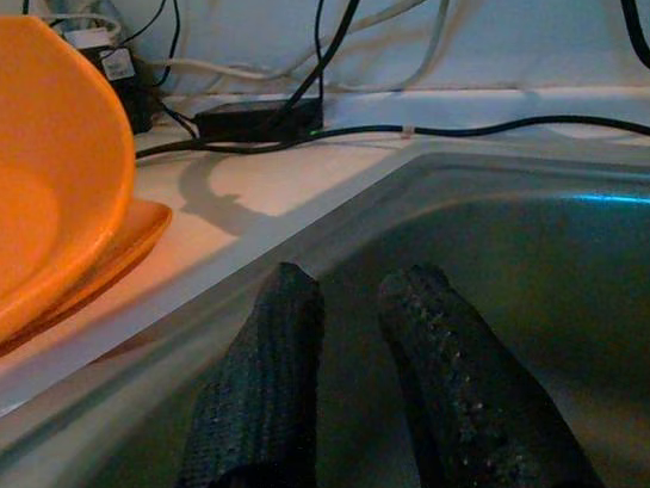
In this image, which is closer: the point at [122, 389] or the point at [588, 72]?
The point at [122, 389]
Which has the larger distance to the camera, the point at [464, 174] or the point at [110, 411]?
The point at [464, 174]
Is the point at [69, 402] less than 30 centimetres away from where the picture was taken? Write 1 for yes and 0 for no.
1
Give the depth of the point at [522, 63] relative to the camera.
Roughly 34.4 centimetres
